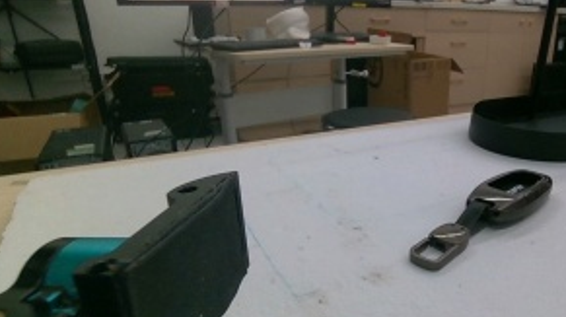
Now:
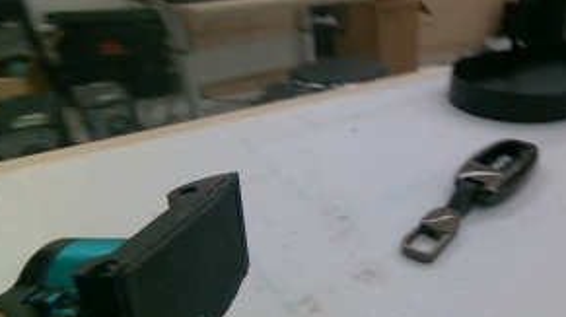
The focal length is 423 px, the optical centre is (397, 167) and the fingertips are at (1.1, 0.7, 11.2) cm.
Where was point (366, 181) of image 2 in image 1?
[382, 200]
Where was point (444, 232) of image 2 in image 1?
[452, 244]
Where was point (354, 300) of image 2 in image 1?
[360, 297]
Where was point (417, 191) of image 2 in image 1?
[429, 211]
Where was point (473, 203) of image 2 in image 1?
[483, 223]
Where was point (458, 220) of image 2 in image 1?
[467, 237]
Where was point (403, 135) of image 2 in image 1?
[422, 164]
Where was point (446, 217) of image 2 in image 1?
[455, 235]
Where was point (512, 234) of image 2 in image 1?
[519, 252]
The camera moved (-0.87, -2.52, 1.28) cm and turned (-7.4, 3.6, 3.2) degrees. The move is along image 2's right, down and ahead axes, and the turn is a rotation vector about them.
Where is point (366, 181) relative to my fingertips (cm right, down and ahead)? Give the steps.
Same point in image 1: (382, 200)
Lens distortion: small
With the camera's turn undone = (382, 200) rotated by (7.4, -3.6, -3.2) degrees = (356, 147)
Parallax in y = 147 - 181 = -34 px
Pixels from centre = 147 - 167 = -20 px
Depth = (focal length * move down - pixels from centre * move ahead) / parallax = (423 * (-2.52) - (-20) * 1.28) / (-34) = (-1065.96 - (-25.6)) / (-34) = -1040.36 / (-34) = 30.6 cm
Right of the camera = (x - centre x) * depth / focal length = (366 - 397) * 30.6 / 423 = -2.2 cm
Down from the camera = (y - centre y) * depth / focal length = (181 - 167) * 30.6 / 423 = 1.0 cm
Offset = (right, down, depth) - fingertips = (-2.2, 1.0, 30.6) - (1.1, 0.7, 11.2) = (-3.3, 0.3, 19.4) cm
Would the fingertips close on that exact spot? no
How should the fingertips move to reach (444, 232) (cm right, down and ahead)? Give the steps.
Same point in image 1: (452, 244)
Lens distortion: small
With the camera's turn undone = (452, 244) rotated by (7.4, -3.6, -3.2) degrees = (427, 186)
Parallax in y = 186 - 232 = -46 px
Pixels from centre = 186 - 167 = 19 px
Depth = (focal length * move down - pixels from centre * move ahead) / parallax = (423 * (-2.52) - 19 * 1.28) / (-46) = (-1065.96 - 24.32) / (-46) = -1090.28 / (-46) = 23.7 cm
Right of the camera = (x - centre x) * depth / focal length = (444 - 397) * 23.7 / 423 = 2.6 cm
Down from the camera = (y - centre y) * depth / focal length = (232 - 167) * 23.7 / 423 = 3.6 cm
Offset = (right, down, depth) - fingertips = (2.6, 3.6, 23.7) - (1.1, 0.7, 11.2) = (1.5, 2.9, 12.5) cm
Would the fingertips close on that exact spot? no
